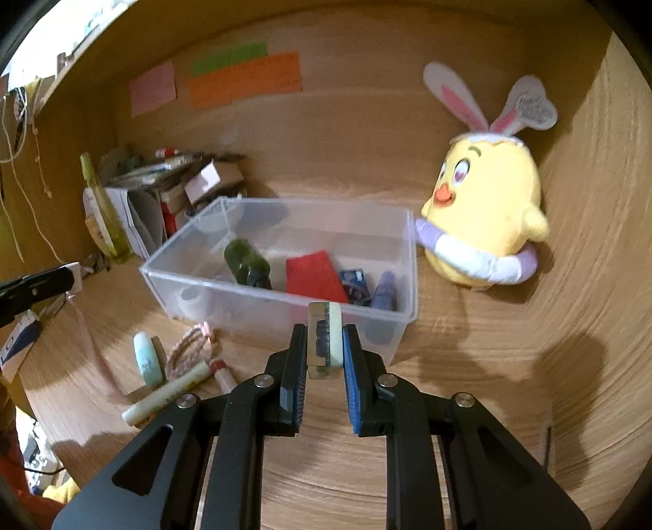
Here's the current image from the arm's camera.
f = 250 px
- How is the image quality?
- The image is fairly clear and well lit, with wide-angle distortion and a bright patch at the top left.
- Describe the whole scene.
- A black gripper reaches over a wood-grain surface, holding a small pale block near a clear bin with a few items inside, including a green one and a red one. A yellow plush toy with bunny ears sits on the right, while a bottle, papers, small boxes and tube-shaped items are on the left. Coloured sticky notes are on the wood-grain panel at the back.
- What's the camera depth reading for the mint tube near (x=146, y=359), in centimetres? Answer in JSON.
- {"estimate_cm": 19.8}
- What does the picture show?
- A black two-fingered gripper holds a small pale block in front of a clear plastic bin on a wood-grain surface, with a yellow plush toy with bunny ears behind it.
